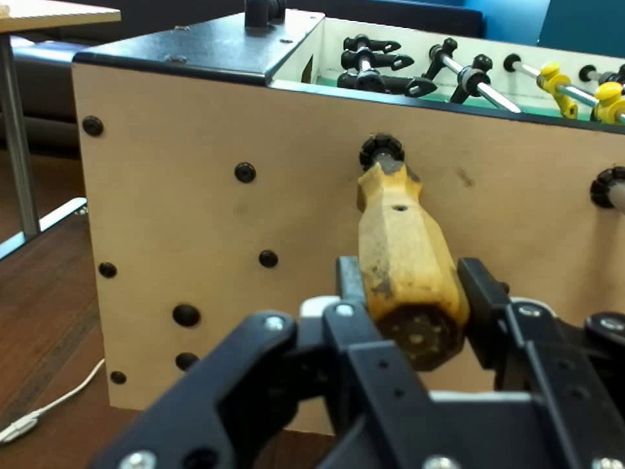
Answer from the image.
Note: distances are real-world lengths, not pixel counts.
Distance (pixel column 292, row 79, pixel column 208, row 347) ... 25.0cm.
distance between pixel column 623, row 50 and pixel column 434, row 196 ... 237.4cm.
pixel column 101, row 432 rearward offset from pixel column 208, row 347 ... 72.5cm.
est. distance pixel column 101, row 432 to pixel column 509, row 274 ... 109.3cm.
proximity winner pixel column 102, row 436 vs pixel column 623, row 50 ... Pixel column 102, row 436.
pixel column 434, row 196 camera depth ... 31.7cm.
